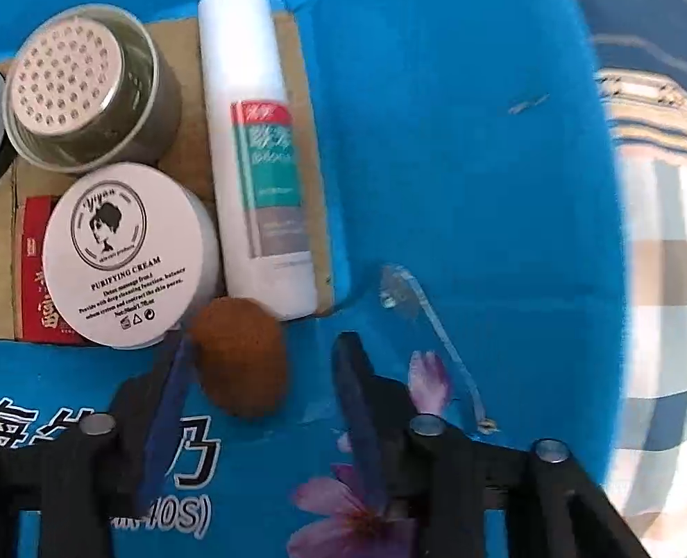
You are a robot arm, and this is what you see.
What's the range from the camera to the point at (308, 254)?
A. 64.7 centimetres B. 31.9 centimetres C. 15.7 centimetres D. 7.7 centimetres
C.
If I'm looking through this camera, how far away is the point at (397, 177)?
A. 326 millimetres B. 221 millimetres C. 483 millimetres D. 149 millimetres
D.
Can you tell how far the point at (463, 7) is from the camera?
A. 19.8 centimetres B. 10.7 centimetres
B.
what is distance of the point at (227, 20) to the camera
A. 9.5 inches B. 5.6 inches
B.
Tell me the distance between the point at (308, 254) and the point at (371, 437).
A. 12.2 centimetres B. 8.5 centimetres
B.
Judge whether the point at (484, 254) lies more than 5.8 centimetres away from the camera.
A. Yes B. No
A.
